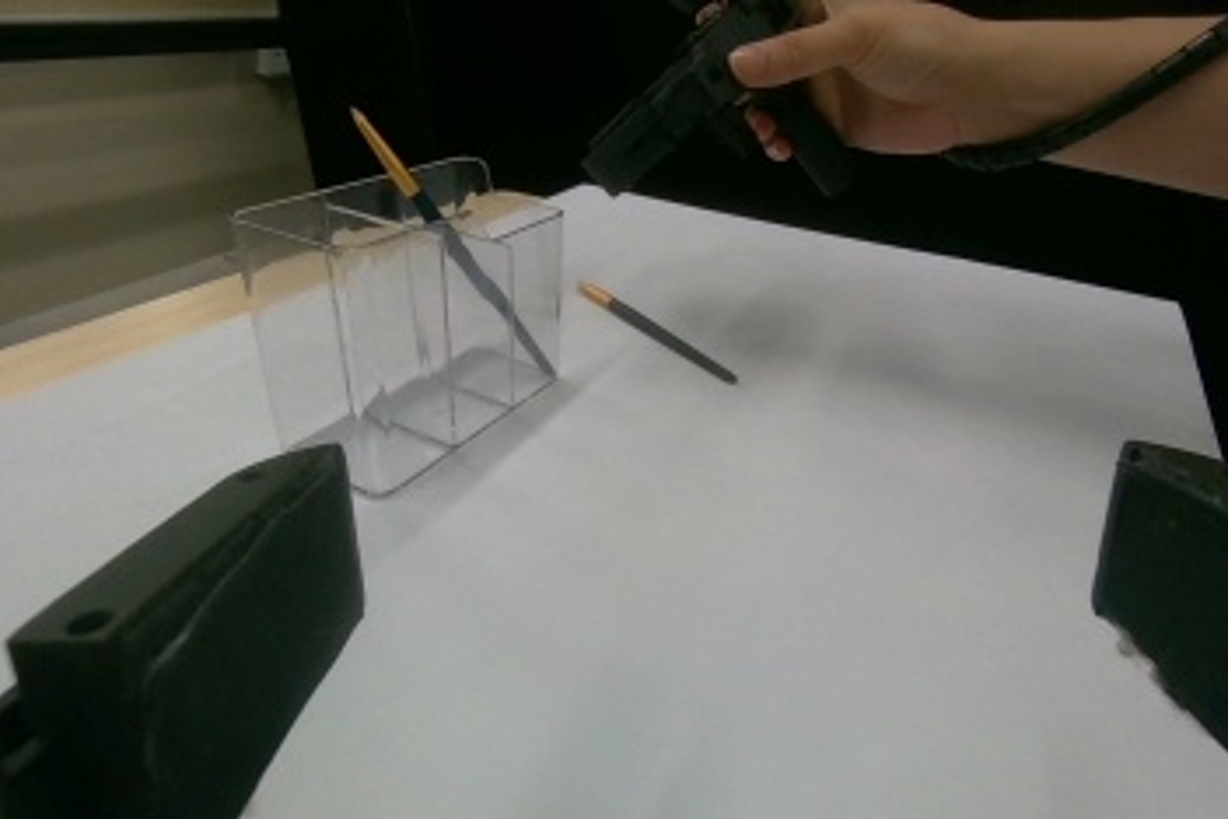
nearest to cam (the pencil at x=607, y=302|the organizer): The organizer.
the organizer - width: 5.0in.
